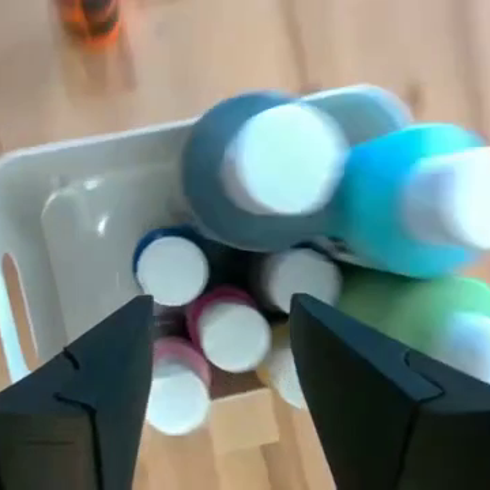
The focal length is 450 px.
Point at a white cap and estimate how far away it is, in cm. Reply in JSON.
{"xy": [287, 151], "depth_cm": 10.8}
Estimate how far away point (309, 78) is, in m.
0.275
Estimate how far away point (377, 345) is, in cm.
7.7
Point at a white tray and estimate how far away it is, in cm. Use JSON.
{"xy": [72, 196], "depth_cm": 26.4}
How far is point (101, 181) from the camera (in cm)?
26.5
